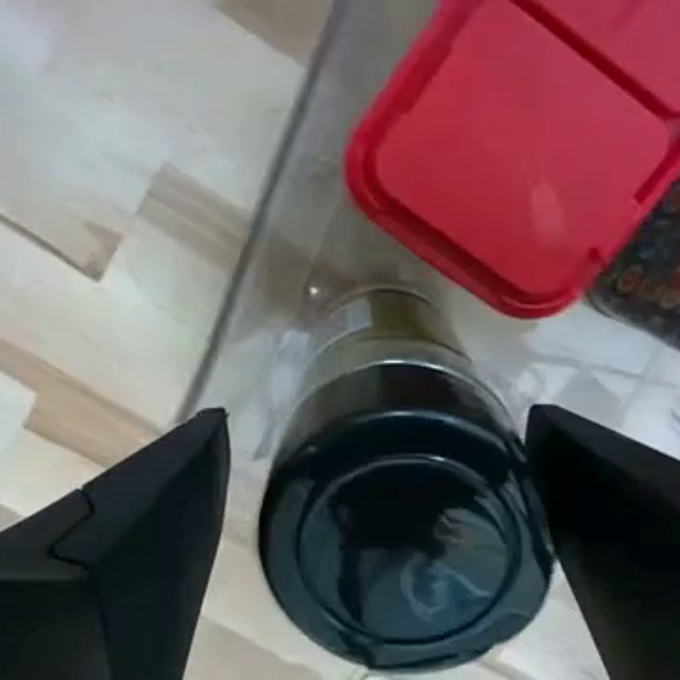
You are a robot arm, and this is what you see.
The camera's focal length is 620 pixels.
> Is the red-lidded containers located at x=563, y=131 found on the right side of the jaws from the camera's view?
Yes.
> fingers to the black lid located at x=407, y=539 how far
28 mm from the fingertips.
